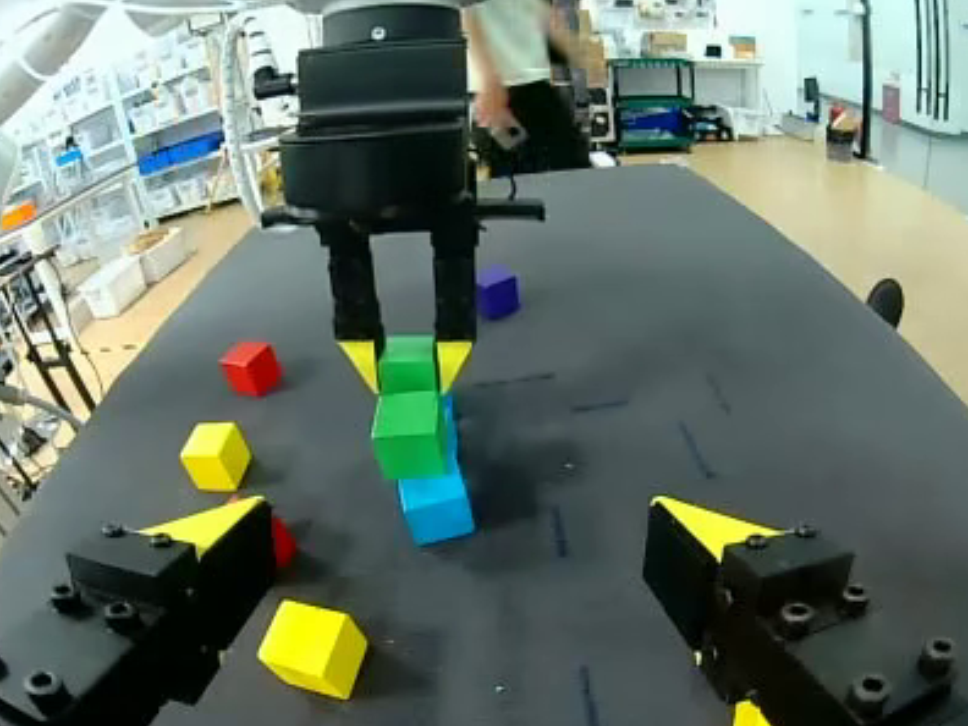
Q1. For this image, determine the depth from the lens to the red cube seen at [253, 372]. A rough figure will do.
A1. 14 inches

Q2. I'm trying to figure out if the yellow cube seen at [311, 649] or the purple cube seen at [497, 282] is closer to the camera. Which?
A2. the yellow cube

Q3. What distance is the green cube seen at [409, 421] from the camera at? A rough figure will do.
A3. 9 inches

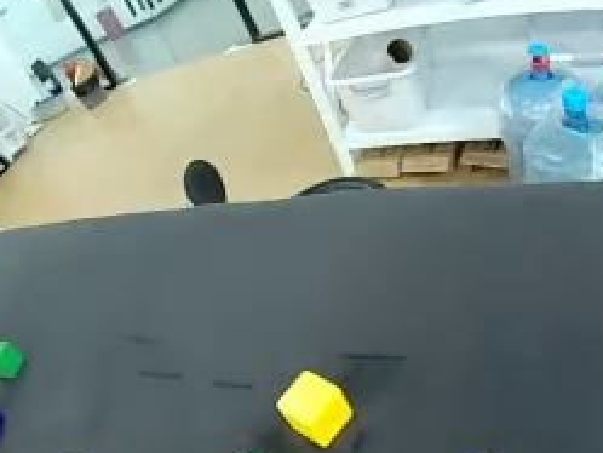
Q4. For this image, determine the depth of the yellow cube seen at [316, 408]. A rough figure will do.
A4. 12 inches

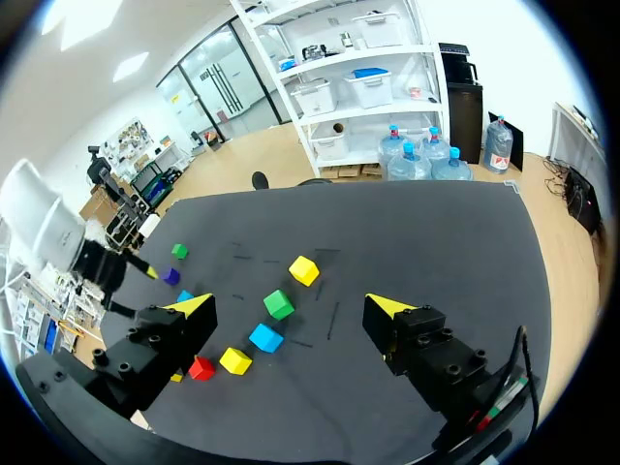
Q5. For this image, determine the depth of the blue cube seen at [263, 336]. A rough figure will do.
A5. 10 inches

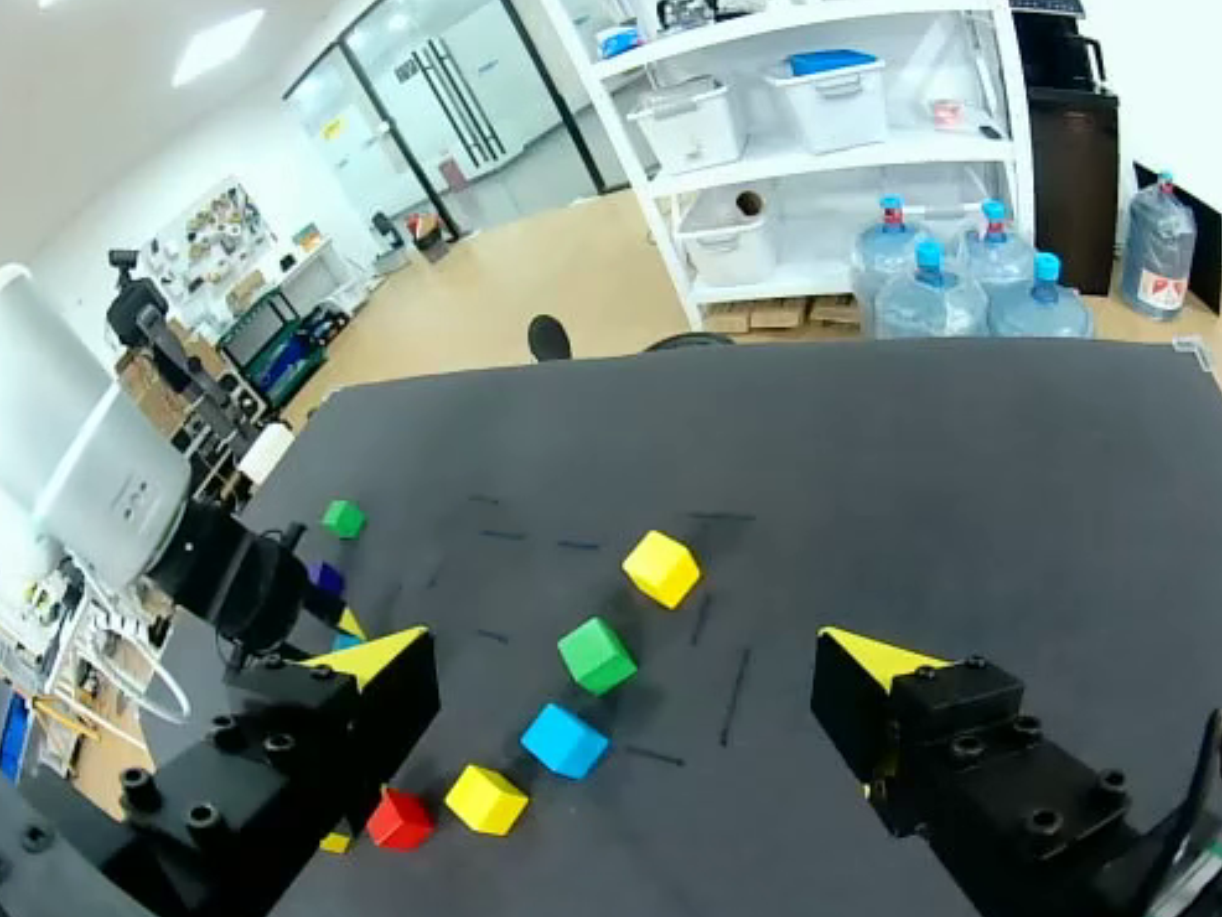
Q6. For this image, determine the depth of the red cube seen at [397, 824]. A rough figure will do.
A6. 9 inches

